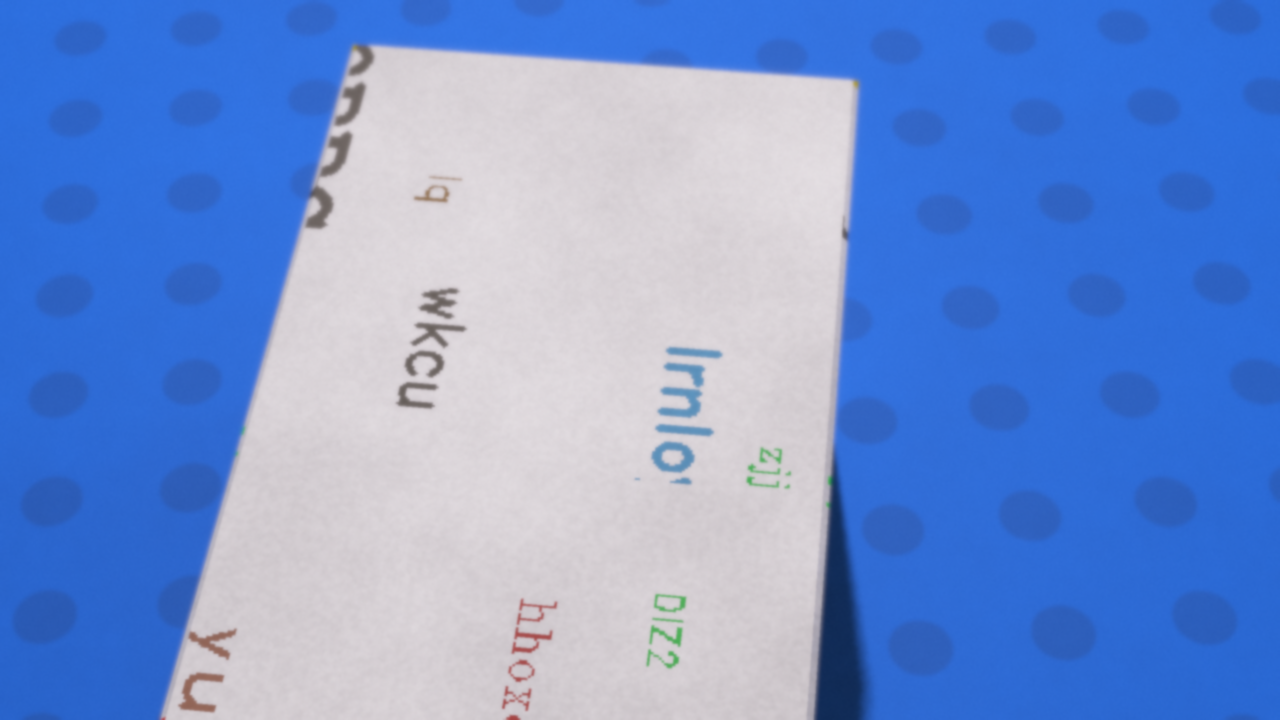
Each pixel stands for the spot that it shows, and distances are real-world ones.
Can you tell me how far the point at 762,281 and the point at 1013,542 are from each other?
82 millimetres

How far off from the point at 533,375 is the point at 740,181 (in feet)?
0.134

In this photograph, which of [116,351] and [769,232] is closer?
[769,232]

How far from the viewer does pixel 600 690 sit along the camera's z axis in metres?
0.235

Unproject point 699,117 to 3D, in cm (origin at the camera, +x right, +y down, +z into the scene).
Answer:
(0.8, -3.2, 29.0)

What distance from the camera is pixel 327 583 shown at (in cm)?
24.4

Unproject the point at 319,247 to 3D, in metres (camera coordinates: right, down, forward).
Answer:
(-0.040, -0.014, 0.276)

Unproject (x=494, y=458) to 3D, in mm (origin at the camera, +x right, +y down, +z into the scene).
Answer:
(-17, 11, 255)

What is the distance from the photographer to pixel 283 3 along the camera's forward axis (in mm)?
411

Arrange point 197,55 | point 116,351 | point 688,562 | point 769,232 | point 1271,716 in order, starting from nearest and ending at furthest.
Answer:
point 688,562
point 769,232
point 1271,716
point 116,351
point 197,55

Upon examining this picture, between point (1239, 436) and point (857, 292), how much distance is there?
6.5cm

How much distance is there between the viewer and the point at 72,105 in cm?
39.4

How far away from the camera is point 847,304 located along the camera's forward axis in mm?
363

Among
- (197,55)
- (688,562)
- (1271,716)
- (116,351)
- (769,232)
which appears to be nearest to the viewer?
(688,562)

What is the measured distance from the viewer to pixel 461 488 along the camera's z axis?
252 mm

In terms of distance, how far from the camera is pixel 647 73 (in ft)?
0.971

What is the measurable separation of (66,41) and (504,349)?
17.4 centimetres

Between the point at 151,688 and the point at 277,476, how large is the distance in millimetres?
77

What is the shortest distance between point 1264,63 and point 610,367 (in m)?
0.186

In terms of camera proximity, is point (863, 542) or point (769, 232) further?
point (863, 542)

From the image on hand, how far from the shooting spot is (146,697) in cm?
31.6

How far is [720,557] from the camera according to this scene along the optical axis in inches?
9.68

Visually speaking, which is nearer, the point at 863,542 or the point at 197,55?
the point at 863,542
